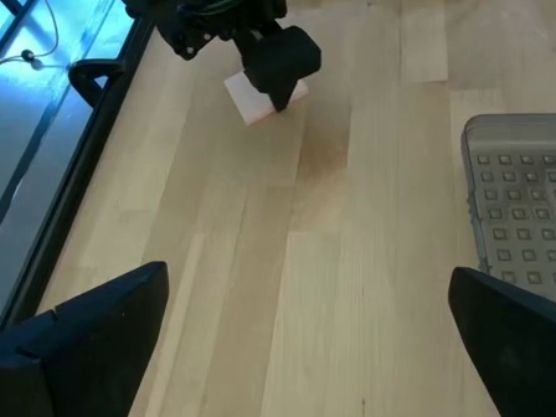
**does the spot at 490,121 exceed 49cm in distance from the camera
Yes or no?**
no

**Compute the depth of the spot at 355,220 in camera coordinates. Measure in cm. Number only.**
35.3

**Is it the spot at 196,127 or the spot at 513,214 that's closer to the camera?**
spot at 513,214

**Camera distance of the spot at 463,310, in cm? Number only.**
9.9

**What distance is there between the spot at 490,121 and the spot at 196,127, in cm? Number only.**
29.5

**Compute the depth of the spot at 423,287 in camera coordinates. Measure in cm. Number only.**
31.1

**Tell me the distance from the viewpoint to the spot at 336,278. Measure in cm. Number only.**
33.0

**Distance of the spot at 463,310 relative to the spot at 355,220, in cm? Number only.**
25.5

